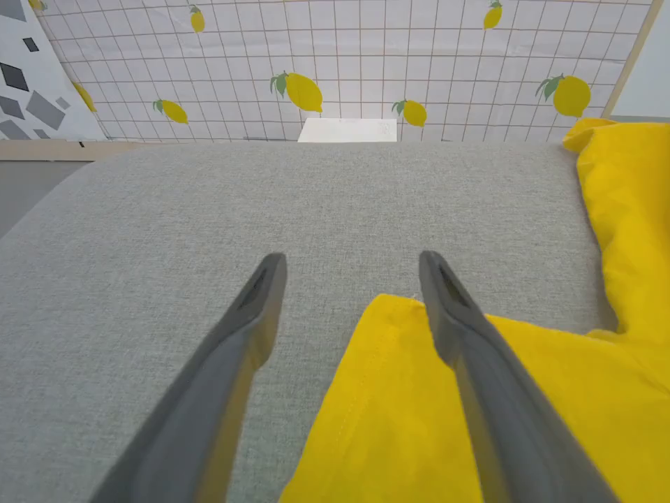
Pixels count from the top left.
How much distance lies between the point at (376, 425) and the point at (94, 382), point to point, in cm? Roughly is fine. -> 14 centimetres
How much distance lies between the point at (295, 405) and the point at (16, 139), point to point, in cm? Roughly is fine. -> 126 centimetres
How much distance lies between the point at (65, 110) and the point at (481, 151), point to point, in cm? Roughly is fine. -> 103 centimetres
